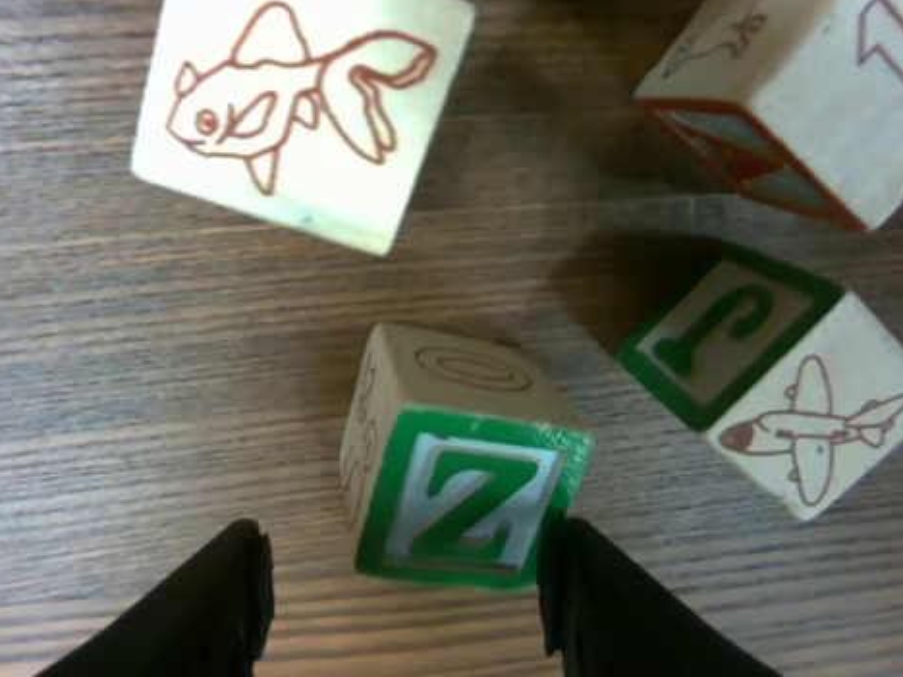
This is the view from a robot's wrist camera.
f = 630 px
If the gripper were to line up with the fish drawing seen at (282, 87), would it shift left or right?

left

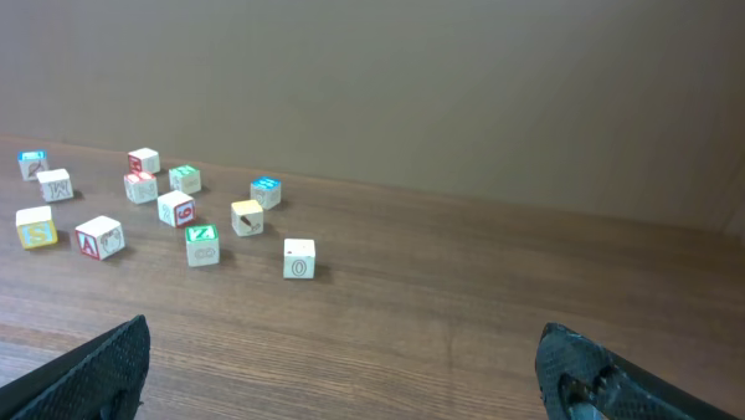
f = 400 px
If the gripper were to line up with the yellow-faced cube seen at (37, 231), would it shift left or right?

left

